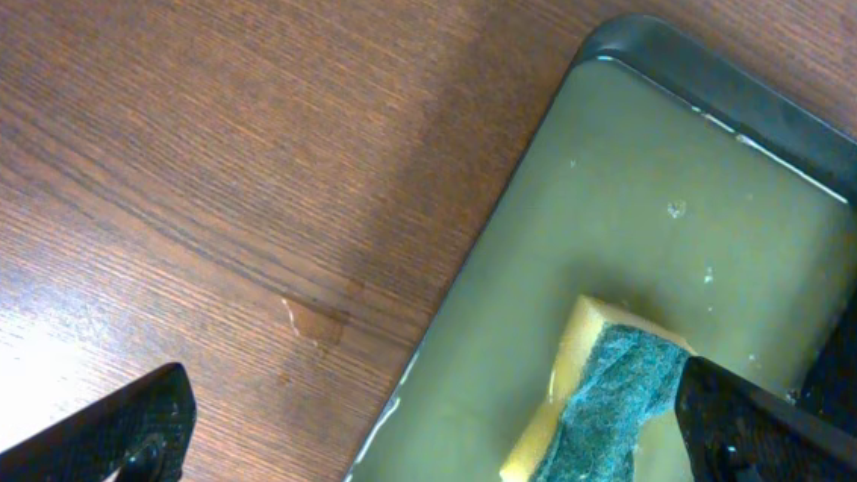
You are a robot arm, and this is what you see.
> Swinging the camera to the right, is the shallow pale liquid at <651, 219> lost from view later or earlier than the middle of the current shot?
later
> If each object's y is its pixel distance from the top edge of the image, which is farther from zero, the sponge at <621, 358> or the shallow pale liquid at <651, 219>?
the sponge
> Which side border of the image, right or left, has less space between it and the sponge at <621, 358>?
right
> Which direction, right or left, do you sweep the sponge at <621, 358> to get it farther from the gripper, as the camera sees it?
right
